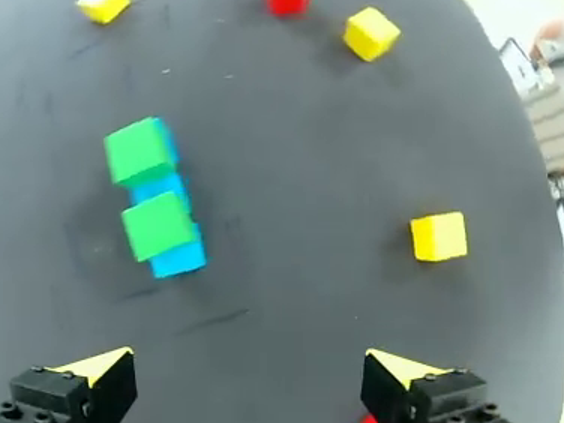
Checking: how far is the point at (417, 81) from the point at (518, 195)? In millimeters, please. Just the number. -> 147
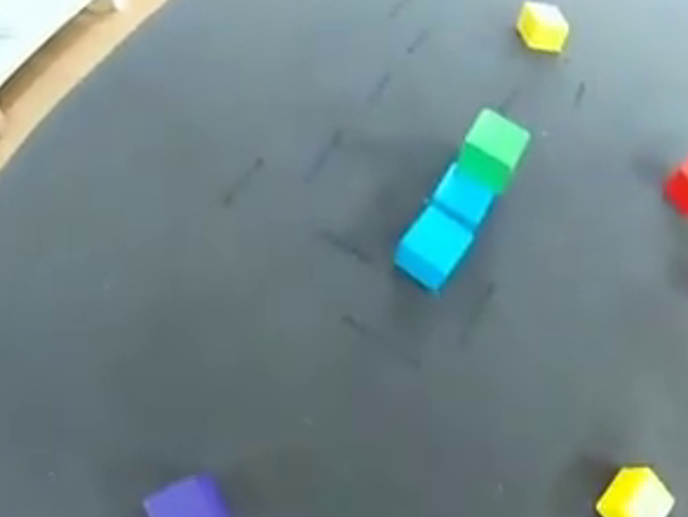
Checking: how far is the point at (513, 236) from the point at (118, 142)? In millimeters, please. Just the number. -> 273
